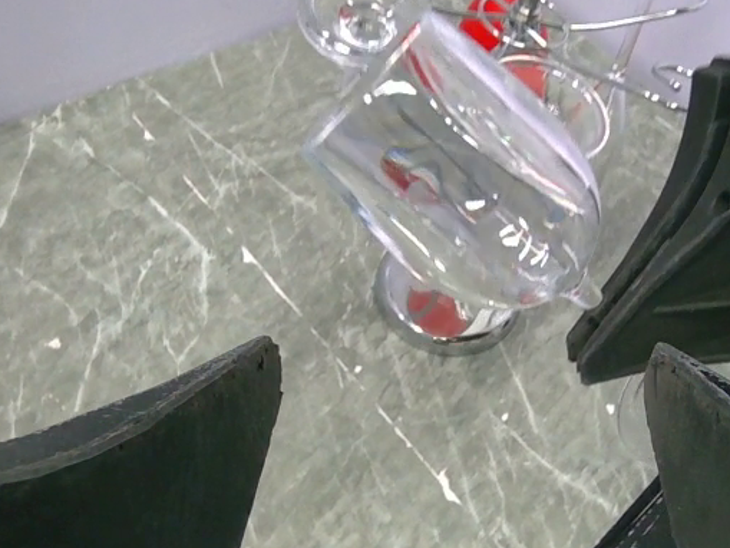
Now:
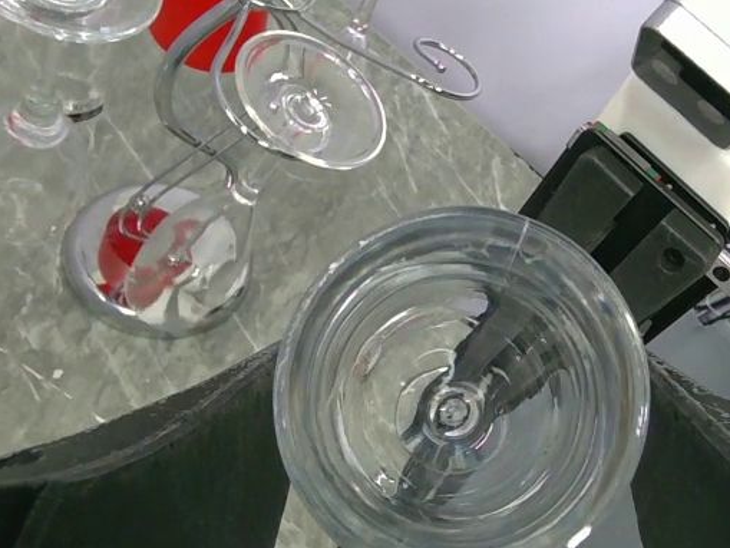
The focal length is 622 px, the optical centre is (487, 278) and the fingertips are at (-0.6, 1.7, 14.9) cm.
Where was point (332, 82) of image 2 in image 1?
[558, 93]
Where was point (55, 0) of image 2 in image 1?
[366, 45]
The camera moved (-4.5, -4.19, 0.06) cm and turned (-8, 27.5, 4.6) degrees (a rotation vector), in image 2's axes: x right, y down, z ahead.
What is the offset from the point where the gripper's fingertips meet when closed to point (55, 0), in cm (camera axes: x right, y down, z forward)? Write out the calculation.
Same point in image 1: (366, 45)
Lens distortion: small
Corrected for the turn = (366, 45) rotated by (8, -27.5, -4.6) degrees = (-68, -116)
Parallax in x = -68 − 55 = -123 px
Pixels from centre = -68 − 487 = -555 px
Depth = (focal length × move right − pixels from centre × move ahead) ÷ parallax = (622 × (-4.5) − (-555) × 0.06) ÷ (-123) = (-2799 − (-33.3)) ÷ (-123) = -2765.7 ÷ (-123) = 22.5 cm
Right of the camera ≈ -15.9 cm
Down from the camera ≈ -10.2 cm
From the fingertips = (right, down, depth) − fingertips = (-15.9, -10.2, 22.5) − (-0.6, 1.7, 14.9) = (-15.3, -11.9, 7.6) cm
Between the fingers? no
